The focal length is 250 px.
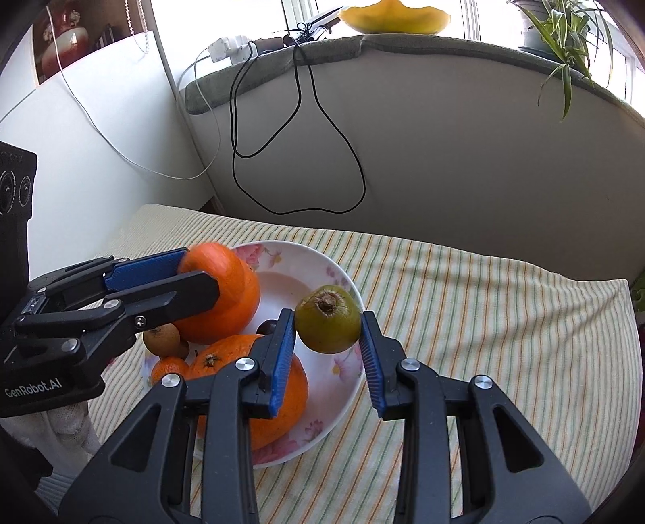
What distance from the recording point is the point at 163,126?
1.441 ft

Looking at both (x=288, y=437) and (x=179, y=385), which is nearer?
(x=179, y=385)

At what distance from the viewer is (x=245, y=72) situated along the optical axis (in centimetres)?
33.1

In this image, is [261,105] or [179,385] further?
[261,105]

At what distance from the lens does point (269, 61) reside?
12.32 inches

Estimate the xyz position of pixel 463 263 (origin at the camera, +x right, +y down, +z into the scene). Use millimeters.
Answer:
(120, 7, 191)

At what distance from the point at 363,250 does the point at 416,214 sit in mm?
257

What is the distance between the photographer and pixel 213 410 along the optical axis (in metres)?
0.054

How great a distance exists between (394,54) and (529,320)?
34.9 centimetres

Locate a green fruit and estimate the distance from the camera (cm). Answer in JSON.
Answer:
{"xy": [327, 319], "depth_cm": 10.3}

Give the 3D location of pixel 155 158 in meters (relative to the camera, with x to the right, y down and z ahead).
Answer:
(-0.392, -0.224, 0.448)

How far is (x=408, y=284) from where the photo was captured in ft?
0.638

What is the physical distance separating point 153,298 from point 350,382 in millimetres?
107

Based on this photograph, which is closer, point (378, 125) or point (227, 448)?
point (227, 448)

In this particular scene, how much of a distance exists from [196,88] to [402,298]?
563mm

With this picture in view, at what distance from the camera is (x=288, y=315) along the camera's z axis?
11.0 centimetres

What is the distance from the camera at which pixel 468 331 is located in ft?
0.502

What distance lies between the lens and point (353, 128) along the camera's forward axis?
36.2 cm
